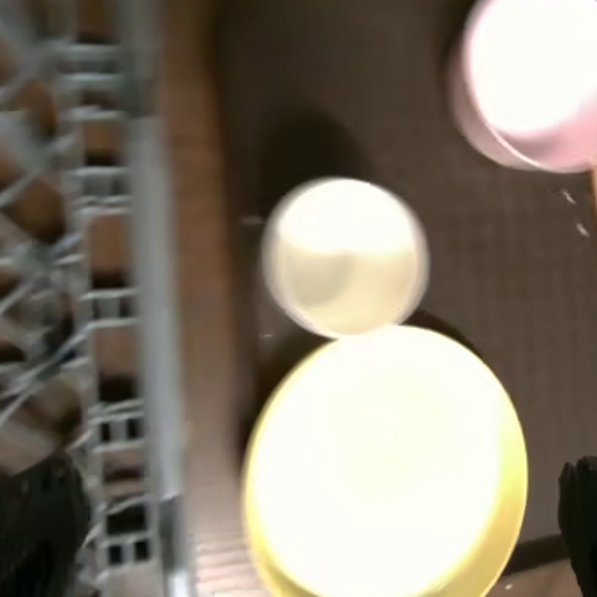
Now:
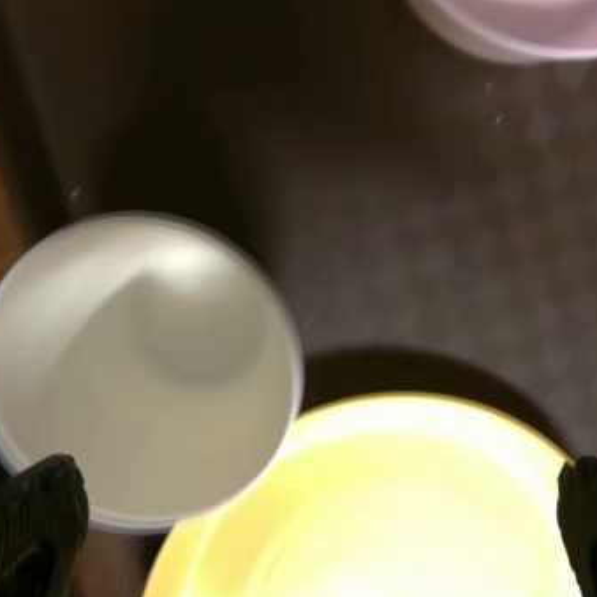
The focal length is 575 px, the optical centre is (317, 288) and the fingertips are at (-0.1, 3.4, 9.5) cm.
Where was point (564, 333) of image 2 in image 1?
[502, 323]
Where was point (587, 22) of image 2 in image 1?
[540, 152]
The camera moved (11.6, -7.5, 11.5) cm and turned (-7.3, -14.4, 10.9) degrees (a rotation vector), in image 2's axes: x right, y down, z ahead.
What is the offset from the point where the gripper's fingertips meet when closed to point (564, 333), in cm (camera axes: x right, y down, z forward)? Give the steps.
In image 1: (502, 323)
Lens distortion: small
With the camera's turn undone = (502, 323) rotated by (7.3, 14.4, -10.9) degrees = (677, 194)
Parallax in y = 194 - 333 = -139 px
Pixels from centre = 194 - 288 = -94 px
Depth = (focal length * move down - pixels from centre * move ahead) / parallax = (575 * (-7.5) - (-94) * 11.5) / (-139) = (-4312.5 - (-1081)) / (-139) = -3231.5 / (-139) = 23.2 cm
Right of the camera = (x - centre x) * depth / focal length = (564 - 317) * 23.2 / 575 = 10.0 cm
Down from the camera = (y - centre y) * depth / focal length = (333 - 288) * 23.2 / 575 = 1.8 cm
Offset = (right, down, depth) - fingertips = (10.0, 1.8, 23.2) - (-0.1, 3.4, 9.5) = (10.1, -1.6, 13.7) cm
If I closed now, would that point be between the fingertips? no
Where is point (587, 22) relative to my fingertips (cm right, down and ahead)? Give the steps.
In image 1: (540, 152)
Lens distortion: small
With the camera's turn undone = (540, 152) rotated by (7.3, 14.4, -10.9) degrees = (699, -18)
Parallax in x = 699 - 587 = 112 px
Pixels from centre = 699 - 317 = 382 px
Depth = (focal length * move right - pixels from centre * move ahead) / parallax = (575 * 11.6 - 382 * 11.5) / 112 = (6670 - 4393) / 112 = 2277 / 112 = 20.3 cm
Right of the camera: about 9.7 cm
Down from the camera: about -9.6 cm
Offset = (right, down, depth) - fingertips = (9.7, -9.6, 20.3) - (-0.1, 3.4, 9.5) = (9.8, -13.0, 10.8) cm
If I closed now, would that point be between the fingertips? no
